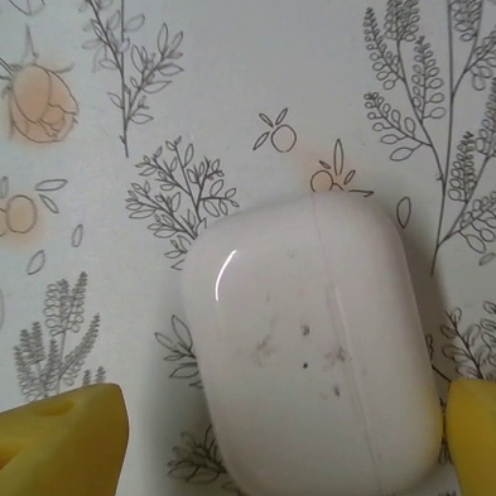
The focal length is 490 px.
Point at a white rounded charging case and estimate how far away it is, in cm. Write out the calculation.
Location: (309, 345)
Edge pixels: (201, 379), (421, 327)
Size in pixels = √((421 − 201)² + (379 − 327)²) = 226 px
Actual size ≈ 4.4 cm
Depth = focal length × actual size ÷ size in pixels = 490 × 4.4 ÷ 226 = 9.5 cm
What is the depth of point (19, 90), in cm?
11.5
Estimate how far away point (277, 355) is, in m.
0.091
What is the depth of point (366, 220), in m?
0.093
